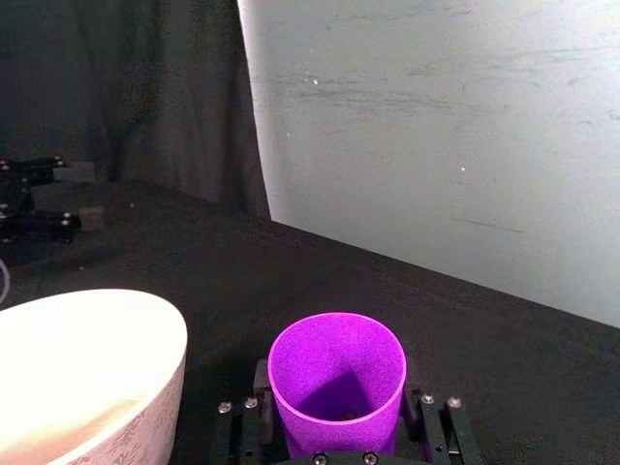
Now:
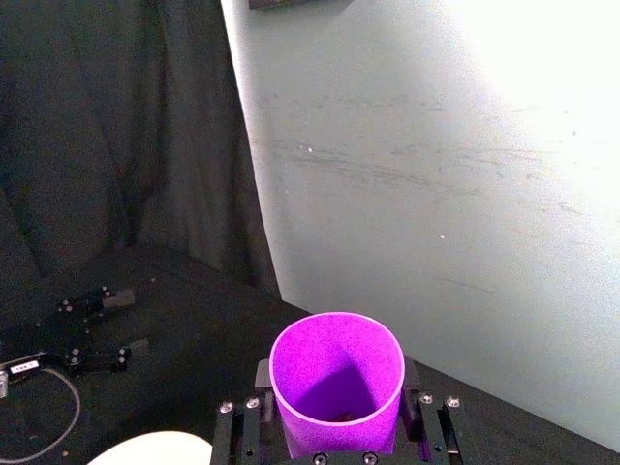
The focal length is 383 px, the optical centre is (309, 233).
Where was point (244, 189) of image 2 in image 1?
[241, 125]
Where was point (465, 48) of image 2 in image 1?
out of view
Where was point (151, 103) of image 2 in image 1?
[142, 20]
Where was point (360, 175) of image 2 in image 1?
[371, 105]
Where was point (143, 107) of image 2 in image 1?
[133, 23]
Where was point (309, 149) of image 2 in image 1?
[314, 82]
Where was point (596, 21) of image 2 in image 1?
out of view
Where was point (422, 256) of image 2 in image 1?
[438, 195]
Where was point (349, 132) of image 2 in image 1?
[360, 54]
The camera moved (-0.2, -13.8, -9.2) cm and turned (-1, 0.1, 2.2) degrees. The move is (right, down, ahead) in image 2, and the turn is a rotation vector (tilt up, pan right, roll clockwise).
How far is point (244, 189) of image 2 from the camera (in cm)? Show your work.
In image 1: (241, 125)
Lens distortion: small
Corrected for the turn = (241, 125) rotated by (1, -0.1, -2.2) degrees = (236, 120)
Shift in y = 120 − 189 = -69 px
Pixels from centre = 120 − 233 = -113 px
Depth = (focal length × move down − pixels from centre × move ahead) ÷ shift = (383 × (-13.8) − (-113) × (-9.2)) ÷ (-69) = (-5285.4 − 1039.6) ÷ (-69) = -6325 ÷ (-69) = 91.7 cm
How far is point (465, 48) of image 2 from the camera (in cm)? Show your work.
In image 1: out of view, so can't triangulate
Depth by eye ≈ 59.4 cm
